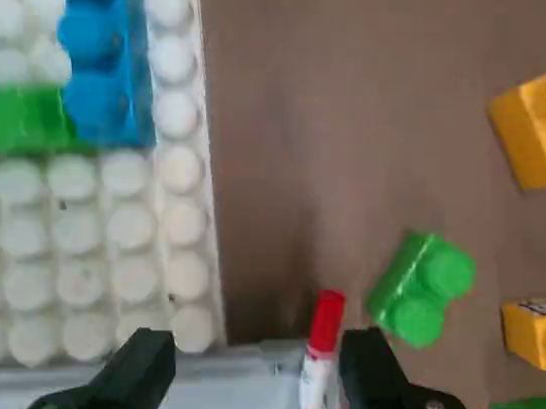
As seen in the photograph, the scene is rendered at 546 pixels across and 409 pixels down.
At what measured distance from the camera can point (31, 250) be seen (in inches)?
9.05

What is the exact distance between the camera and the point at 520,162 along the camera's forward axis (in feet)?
0.82

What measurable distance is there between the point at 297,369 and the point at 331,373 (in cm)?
2.0

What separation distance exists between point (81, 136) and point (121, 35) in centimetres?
5.5

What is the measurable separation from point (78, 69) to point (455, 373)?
0.958 feet

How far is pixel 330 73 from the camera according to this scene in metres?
0.26

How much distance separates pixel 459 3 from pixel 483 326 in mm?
220

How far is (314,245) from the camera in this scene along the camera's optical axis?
10.33 inches

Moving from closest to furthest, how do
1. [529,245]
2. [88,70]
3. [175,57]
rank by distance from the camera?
[88,70]
[175,57]
[529,245]

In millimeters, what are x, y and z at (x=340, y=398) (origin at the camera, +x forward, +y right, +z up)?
(251, 44, -127)

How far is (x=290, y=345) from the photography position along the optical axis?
0.23 meters

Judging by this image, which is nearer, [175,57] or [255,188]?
[175,57]

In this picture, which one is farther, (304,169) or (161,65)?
(304,169)

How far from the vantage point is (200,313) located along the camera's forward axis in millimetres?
226

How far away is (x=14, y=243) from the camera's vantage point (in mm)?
229

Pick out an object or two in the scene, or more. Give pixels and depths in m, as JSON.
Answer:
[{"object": "pen", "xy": [324, 326], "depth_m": 0.210}]

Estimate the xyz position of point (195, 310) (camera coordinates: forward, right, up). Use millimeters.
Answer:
(226, -45, -62)

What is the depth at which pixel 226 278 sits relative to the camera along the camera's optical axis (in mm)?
263
